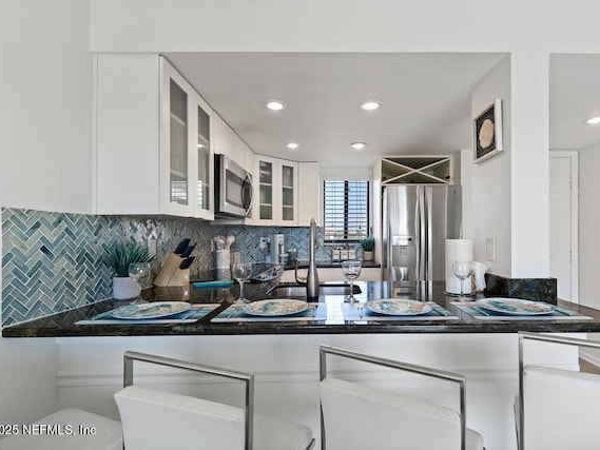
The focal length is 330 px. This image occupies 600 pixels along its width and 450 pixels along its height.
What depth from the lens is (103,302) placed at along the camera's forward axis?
1.64m

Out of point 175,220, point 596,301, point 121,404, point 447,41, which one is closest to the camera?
point 121,404

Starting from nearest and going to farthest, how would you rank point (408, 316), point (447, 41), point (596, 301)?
point (408, 316) < point (447, 41) < point (596, 301)

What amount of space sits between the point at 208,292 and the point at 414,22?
1761 millimetres

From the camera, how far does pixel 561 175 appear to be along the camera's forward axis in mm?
3360

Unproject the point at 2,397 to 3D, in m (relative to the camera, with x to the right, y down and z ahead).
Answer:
(-1.02, 0.59, 1.17)

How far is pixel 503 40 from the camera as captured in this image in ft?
4.92

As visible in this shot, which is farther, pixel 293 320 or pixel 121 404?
pixel 293 320

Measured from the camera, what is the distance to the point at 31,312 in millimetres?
1295

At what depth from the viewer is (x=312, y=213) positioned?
3890 millimetres

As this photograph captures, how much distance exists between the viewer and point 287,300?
4.82 feet

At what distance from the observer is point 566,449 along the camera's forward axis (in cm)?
75

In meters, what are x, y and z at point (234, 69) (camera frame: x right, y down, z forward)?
(-0.34, -0.82, 1.73)

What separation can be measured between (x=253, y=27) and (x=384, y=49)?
63 centimetres

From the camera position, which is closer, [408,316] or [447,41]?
[408,316]

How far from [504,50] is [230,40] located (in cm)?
131

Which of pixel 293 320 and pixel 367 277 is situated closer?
pixel 293 320

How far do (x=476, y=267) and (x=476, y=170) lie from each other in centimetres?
58

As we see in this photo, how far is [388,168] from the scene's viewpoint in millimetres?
3705

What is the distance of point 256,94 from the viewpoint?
6.66ft

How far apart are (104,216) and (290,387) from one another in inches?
50.0

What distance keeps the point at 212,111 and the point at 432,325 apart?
75.6 inches

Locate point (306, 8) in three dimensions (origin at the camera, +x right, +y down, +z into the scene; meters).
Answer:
(0.03, -1.04, 1.57)
